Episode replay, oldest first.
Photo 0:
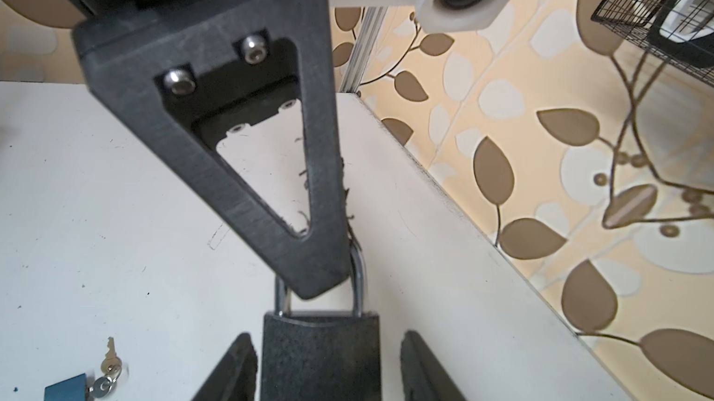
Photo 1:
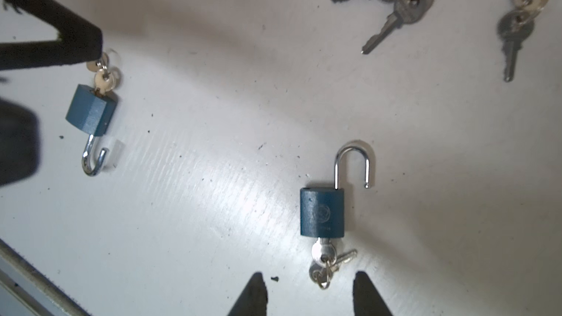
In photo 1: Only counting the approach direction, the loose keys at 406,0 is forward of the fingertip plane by 0.087 m.
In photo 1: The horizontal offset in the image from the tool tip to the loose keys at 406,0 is 0.053 m to the right.
